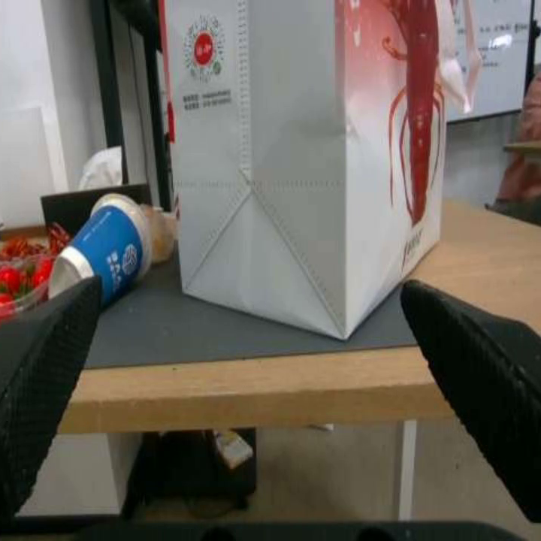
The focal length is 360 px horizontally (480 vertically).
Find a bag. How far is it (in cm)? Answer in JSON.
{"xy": [309, 165], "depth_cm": 26.5}
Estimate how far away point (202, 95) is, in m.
0.330
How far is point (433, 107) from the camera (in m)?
0.340
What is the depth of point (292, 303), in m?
0.294
